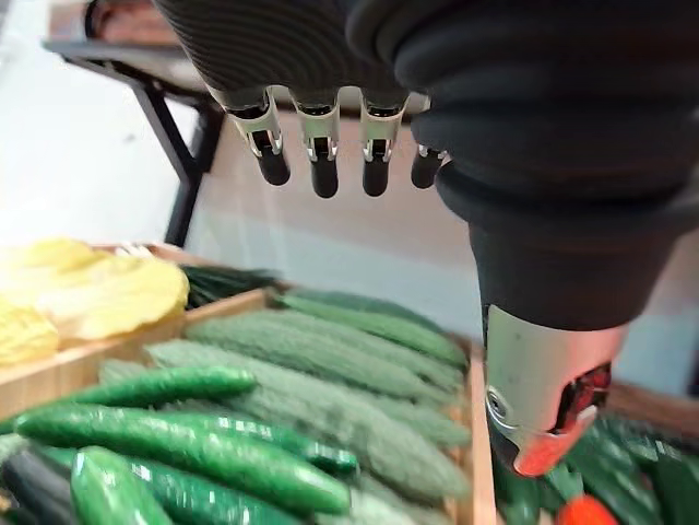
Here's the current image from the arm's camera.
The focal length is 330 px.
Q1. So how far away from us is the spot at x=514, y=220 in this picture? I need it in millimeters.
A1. 63 millimeters

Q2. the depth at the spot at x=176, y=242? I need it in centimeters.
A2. 92.5 centimeters

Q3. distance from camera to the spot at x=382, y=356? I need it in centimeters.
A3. 41.6 centimeters

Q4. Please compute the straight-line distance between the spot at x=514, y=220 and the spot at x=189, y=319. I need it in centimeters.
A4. 44.7 centimeters

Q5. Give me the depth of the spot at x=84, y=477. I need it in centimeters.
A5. 15.3 centimeters

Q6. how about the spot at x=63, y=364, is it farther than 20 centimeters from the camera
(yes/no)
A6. yes

